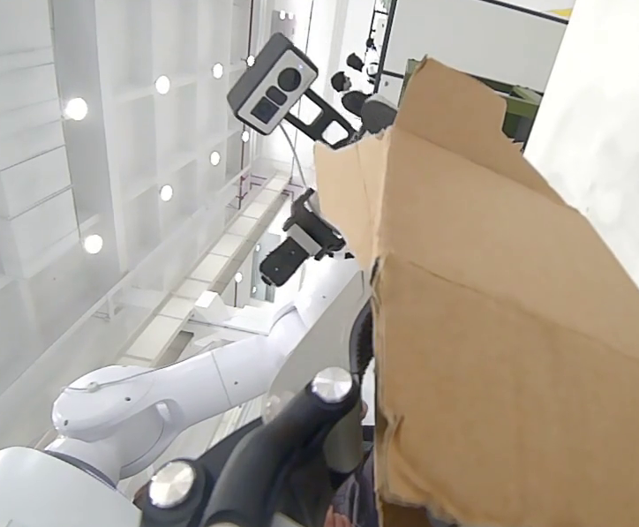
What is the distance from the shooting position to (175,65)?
6.17 metres

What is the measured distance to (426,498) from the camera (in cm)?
5.9

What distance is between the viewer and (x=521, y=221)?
0.373 feet

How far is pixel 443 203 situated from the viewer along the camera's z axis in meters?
0.11

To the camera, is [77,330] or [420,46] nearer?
[420,46]

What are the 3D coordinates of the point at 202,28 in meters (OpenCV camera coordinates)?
(-1.731, -3.419, 6.454)

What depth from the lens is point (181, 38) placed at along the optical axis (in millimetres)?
6126

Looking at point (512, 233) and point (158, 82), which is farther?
point (158, 82)

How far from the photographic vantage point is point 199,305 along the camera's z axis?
233.08 inches

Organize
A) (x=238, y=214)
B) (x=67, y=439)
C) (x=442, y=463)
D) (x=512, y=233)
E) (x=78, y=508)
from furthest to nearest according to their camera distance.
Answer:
1. (x=238, y=214)
2. (x=67, y=439)
3. (x=78, y=508)
4. (x=512, y=233)
5. (x=442, y=463)

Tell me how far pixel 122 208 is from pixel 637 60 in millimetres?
6167

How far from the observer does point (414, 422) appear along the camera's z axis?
0.07 meters

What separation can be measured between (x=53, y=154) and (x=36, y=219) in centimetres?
72.5

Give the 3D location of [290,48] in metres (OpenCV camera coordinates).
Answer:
(-0.022, -0.149, 0.301)

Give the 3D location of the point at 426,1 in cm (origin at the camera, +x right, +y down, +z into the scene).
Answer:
(37.5, -96.1, 148.6)

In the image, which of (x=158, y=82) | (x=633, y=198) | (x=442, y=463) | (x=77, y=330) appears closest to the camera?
(x=442, y=463)

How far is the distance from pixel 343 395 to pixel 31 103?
222.63 inches

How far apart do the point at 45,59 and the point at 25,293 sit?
2411 millimetres

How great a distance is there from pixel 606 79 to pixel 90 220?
5964 mm

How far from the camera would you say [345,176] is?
0.15 metres

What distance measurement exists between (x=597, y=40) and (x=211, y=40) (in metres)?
7.31

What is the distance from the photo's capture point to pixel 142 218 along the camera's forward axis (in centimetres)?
627.0

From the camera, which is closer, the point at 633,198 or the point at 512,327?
the point at 512,327
